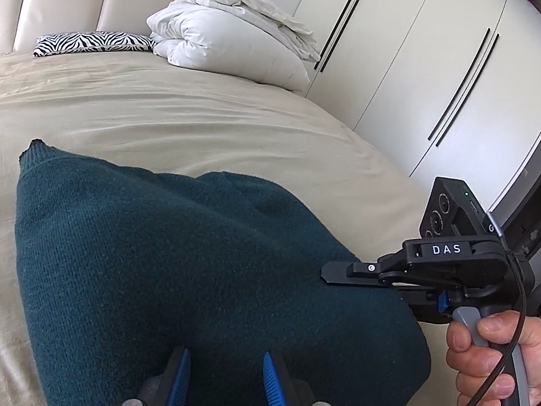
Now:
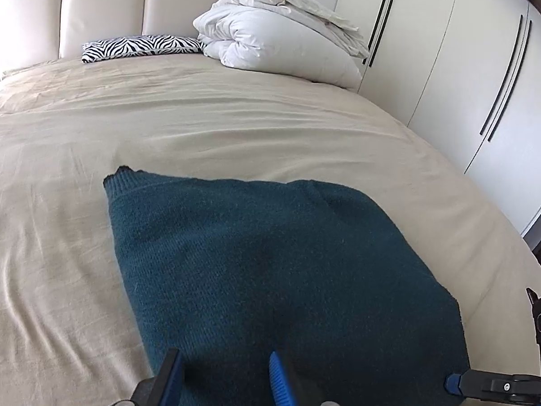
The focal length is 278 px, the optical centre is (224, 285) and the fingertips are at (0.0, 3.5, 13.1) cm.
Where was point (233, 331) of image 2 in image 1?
[113, 323]
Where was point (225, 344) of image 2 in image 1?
[103, 338]
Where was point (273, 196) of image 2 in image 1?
[180, 187]
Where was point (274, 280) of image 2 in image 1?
[167, 266]
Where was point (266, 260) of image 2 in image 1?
[162, 239]
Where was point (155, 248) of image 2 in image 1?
[47, 226]
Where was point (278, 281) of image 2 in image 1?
[171, 267]
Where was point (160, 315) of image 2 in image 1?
[43, 301]
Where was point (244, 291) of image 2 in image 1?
[129, 277]
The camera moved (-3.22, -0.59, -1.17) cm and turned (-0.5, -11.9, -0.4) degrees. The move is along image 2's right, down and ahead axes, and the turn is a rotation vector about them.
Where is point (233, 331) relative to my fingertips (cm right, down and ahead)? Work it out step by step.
In image 1: (113, 323)
Lens distortion: too large to triangulate
Depth ≈ 13.6 cm
Right of the camera = (x - centre x) · depth / focal length = (233 - 224) · 13.6 / 278 = 0.4 cm
Down from the camera = (y - centre y) · depth / focal length = (331 - 285) · 13.6 / 278 = 2.3 cm
Offset = (right, down, depth) - fingertips = (0.4, 2.3, 13.6) - (0.0, 3.5, 13.1) = (0.4, -1.2, 0.5) cm
Between the fingers? maybe
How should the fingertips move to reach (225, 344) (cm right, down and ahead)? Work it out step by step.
In image 1: (103, 338)
Lens distortion: too large to triangulate
Depth ≈ 13.2 cm
Right of the camera = (x - centre x) · depth / focal length = (225 - 224) · 13.2 / 278 = 0.0 cm
Down from the camera = (y - centre y) · depth / focal length = (344 - 285) · 13.2 / 278 = 2.8 cm
Offset = (right, down, depth) - fingertips = (0.0, 2.8, 13.2) - (0.0, 3.5, 13.1) = (0.0, -0.7, 0.1) cm
Between the fingers? yes
